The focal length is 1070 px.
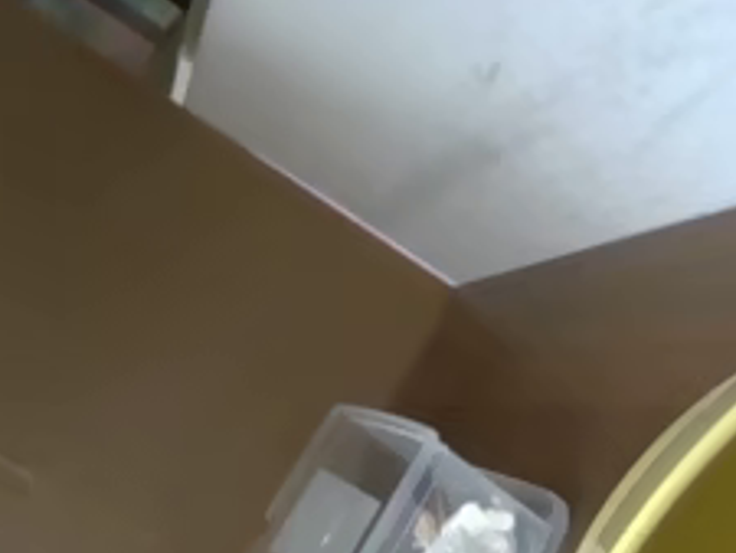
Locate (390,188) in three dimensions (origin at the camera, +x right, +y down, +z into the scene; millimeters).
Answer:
(26, -84, 1057)

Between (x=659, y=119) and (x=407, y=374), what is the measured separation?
2.059ft

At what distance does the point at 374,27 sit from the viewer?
0.762m

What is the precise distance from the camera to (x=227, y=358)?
1181 millimetres

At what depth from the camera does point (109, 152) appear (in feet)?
3.881

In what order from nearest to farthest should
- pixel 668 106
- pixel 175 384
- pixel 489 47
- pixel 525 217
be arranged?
pixel 668 106 < pixel 489 47 < pixel 525 217 < pixel 175 384

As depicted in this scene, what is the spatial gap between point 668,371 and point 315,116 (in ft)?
1.581

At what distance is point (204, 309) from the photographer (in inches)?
46.56

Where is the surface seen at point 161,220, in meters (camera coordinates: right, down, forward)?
(-0.216, -0.056, 1.185)

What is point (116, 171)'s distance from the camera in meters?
1.182

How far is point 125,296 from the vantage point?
116.7 cm

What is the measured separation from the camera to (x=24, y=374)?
1134 mm

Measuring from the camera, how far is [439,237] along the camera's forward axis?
1106mm

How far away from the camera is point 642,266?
758 mm

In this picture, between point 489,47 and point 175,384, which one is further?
point 175,384

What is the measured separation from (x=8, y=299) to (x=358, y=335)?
1.204 ft

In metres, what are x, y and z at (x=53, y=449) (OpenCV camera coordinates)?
(-0.322, 0.182, 1.131)

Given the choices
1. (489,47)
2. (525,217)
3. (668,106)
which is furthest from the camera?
(525,217)

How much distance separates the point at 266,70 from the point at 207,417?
15.61 inches

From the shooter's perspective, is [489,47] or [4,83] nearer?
[489,47]

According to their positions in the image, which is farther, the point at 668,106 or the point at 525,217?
the point at 525,217

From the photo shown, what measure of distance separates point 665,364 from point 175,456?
664 mm

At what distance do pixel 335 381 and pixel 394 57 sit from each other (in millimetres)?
506
